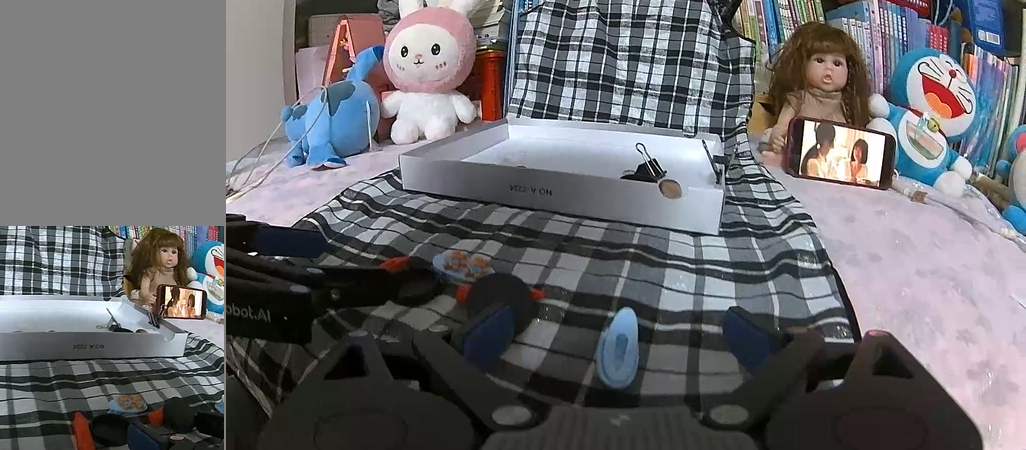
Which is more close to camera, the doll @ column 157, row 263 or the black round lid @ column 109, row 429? The black round lid.
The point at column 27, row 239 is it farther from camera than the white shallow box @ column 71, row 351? Yes.
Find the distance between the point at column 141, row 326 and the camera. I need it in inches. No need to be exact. Roughly 18 inches.
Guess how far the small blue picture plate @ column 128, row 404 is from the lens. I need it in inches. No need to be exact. Roughly 8 inches.
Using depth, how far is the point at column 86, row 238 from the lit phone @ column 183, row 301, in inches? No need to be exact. Roughly 11 inches.
